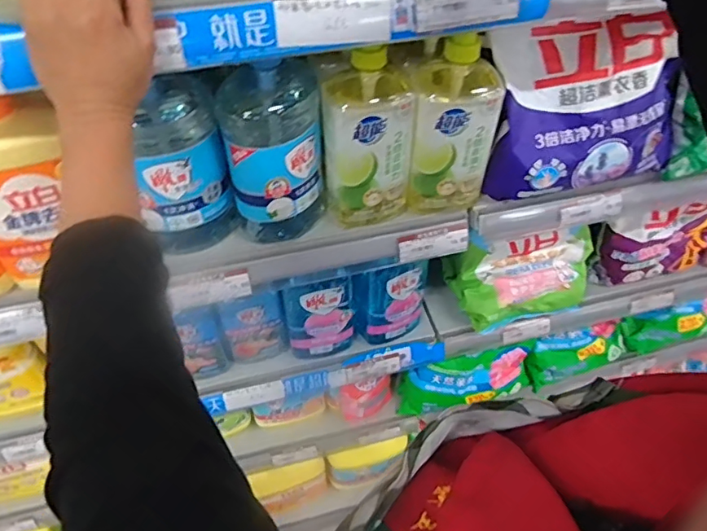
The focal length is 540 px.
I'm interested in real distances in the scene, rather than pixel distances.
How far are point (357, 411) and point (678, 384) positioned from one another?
0.866 meters

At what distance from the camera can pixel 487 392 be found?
1.061 m

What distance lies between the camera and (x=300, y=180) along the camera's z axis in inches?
23.31

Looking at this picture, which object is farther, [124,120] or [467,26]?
[467,26]

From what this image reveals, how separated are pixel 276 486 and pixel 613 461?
3.600ft

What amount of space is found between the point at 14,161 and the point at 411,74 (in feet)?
1.302

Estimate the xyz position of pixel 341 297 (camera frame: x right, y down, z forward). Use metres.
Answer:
(-0.017, 0.046, 0.777)

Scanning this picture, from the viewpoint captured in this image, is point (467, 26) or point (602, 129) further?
point (602, 129)

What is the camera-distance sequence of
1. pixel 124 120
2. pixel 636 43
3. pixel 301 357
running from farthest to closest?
pixel 301 357
pixel 636 43
pixel 124 120

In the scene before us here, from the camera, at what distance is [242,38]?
0.419 meters

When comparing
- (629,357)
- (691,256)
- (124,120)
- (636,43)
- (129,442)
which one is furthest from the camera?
(629,357)

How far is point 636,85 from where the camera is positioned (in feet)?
2.024

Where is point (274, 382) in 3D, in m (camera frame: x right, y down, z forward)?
(-0.124, 0.183, 0.843)

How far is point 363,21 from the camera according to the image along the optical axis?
43.7 centimetres

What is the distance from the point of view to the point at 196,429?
0.987 feet

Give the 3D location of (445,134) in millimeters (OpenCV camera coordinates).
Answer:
(98, -140, 579)

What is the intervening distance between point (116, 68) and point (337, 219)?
0.336m

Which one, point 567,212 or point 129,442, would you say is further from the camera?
point 567,212

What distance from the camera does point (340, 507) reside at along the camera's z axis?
1.304 m

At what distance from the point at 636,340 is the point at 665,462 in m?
1.073

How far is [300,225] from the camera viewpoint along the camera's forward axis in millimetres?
654

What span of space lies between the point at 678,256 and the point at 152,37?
93.4 cm

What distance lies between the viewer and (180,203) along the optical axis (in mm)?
575
